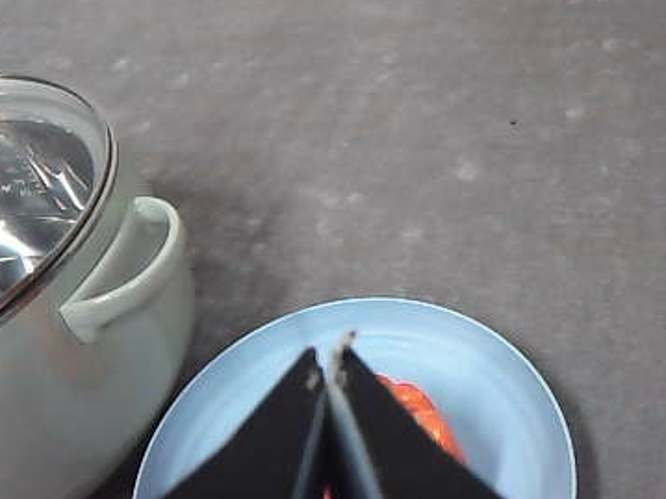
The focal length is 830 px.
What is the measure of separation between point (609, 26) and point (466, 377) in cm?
32.8

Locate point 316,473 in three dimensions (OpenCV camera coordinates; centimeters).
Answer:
(-0.2, 2.9, 11.0)

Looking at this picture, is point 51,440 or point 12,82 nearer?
point 51,440

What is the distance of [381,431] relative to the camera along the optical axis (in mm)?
101

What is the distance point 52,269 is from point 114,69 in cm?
42.4

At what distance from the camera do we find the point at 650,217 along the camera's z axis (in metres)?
0.472

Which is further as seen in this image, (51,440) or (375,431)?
(51,440)

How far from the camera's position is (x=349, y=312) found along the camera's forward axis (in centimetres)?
44.6

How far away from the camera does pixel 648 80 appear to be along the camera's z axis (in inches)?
21.97

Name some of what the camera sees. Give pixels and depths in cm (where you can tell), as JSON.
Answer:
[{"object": "steamer", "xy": [91, 396], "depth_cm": 37.5}, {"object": "pumpkin", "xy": [422, 416]}, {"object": "plate", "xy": [501, 409], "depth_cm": 40.3}]

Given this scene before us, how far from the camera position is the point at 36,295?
0.340m

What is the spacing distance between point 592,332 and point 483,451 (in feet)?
0.287

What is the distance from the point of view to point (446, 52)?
635 mm

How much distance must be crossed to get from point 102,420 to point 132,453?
5.2 cm

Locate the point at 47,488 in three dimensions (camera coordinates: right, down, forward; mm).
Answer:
(-126, 106, 376)

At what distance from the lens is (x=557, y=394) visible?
40.9 cm

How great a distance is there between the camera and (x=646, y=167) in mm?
502

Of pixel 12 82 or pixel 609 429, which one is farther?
pixel 12 82
